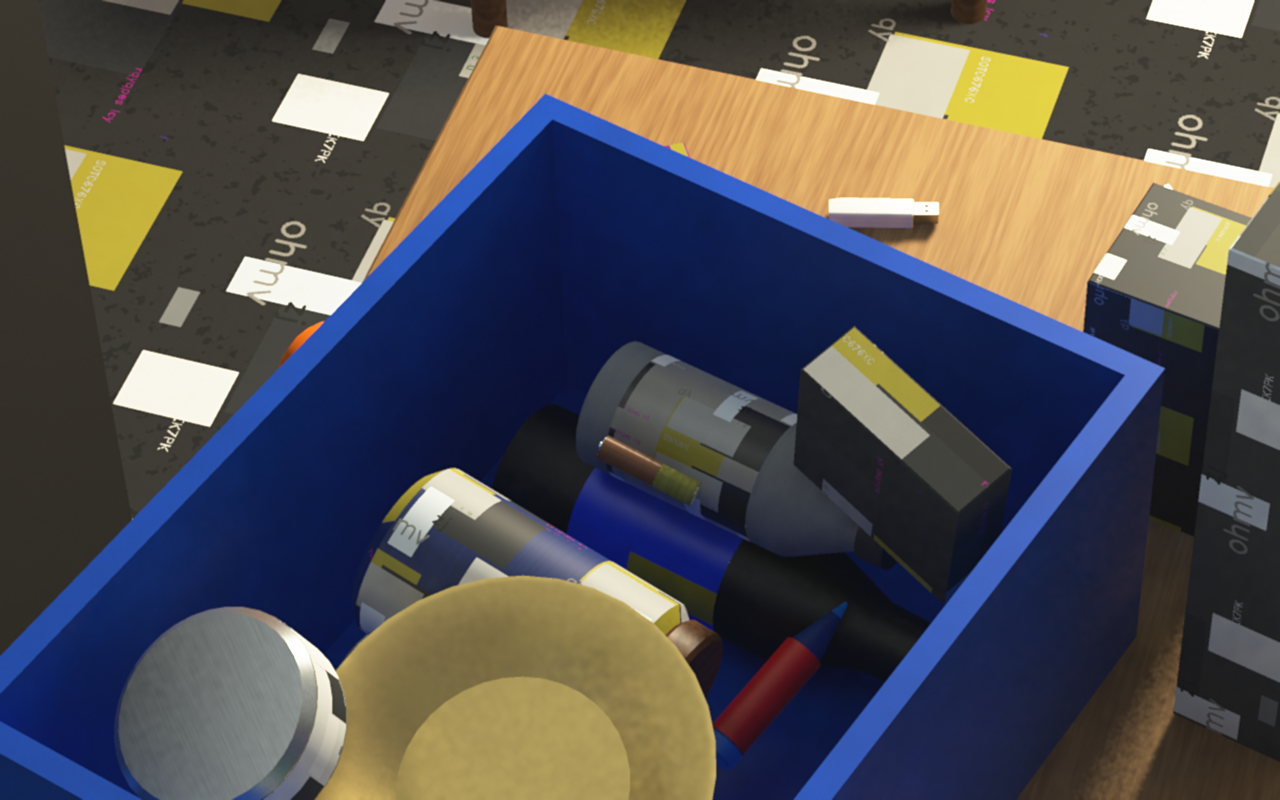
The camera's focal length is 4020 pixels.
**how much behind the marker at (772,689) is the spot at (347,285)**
1.35 metres

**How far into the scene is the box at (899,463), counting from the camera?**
1.56 metres

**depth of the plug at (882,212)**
1.89 metres

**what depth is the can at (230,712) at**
1.51 metres

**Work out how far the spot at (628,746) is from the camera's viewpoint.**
1.53 metres

